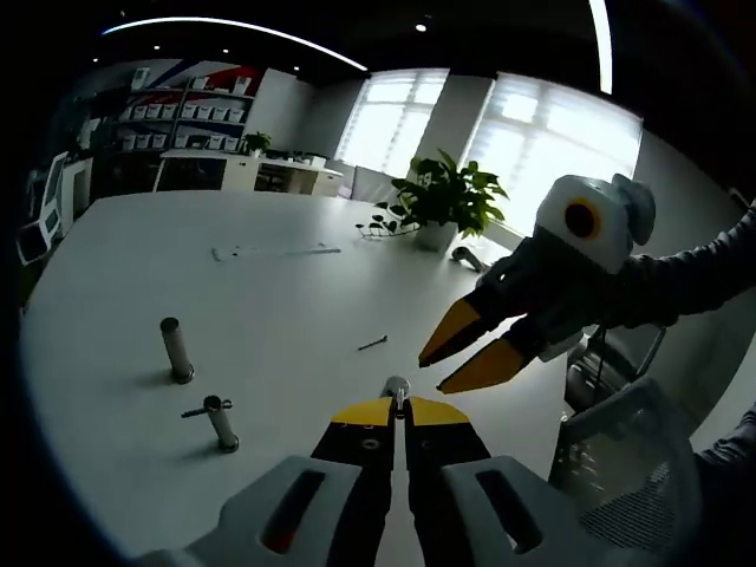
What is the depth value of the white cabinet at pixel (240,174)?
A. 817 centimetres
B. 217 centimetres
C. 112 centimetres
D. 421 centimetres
B. 217 centimetres
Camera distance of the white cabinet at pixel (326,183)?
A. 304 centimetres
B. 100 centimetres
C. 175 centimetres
A. 304 centimetres
